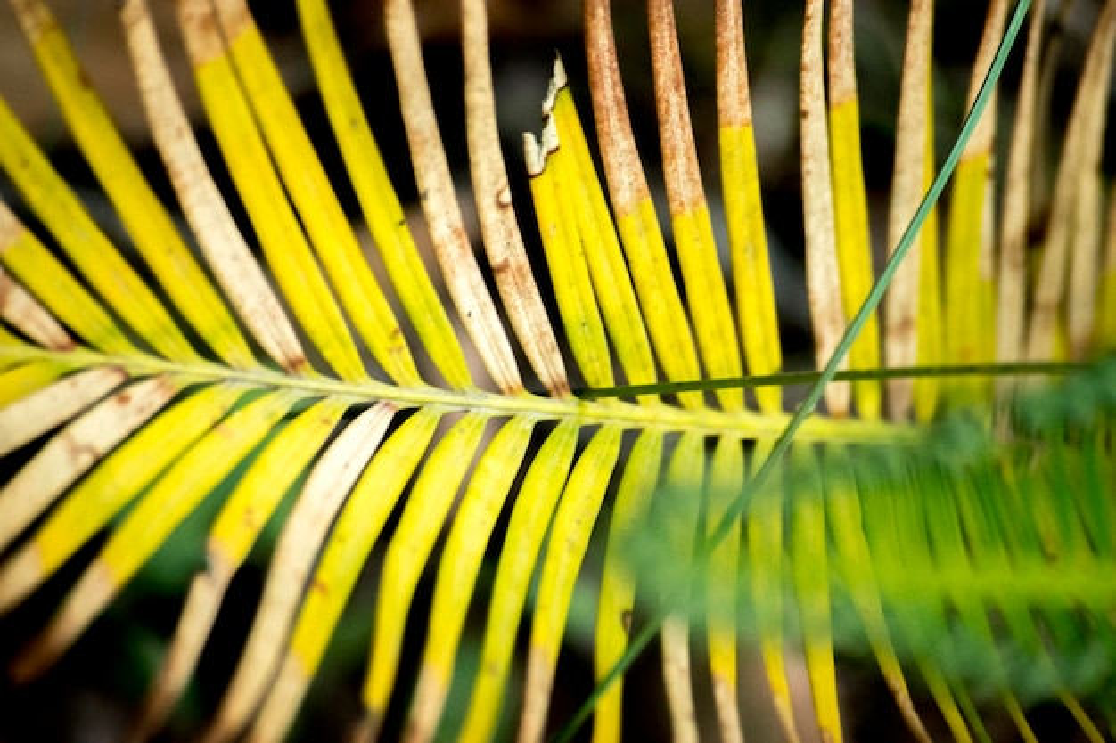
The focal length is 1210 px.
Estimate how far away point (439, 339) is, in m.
0.33
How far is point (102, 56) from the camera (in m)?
0.45
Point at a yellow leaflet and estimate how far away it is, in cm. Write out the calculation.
Pixel: (320, 209)
Edge pixels: (241, 34), (405, 383)
Size in pixels = √((405 - 241)² + (383 - 34)²) = 386 px
Actual size ≈ 10.0 cm
Distance from the camera = focal length × actual size / size in pixels = 1210 × 10.0 / 386 = 31.3 cm
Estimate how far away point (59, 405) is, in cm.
29.8
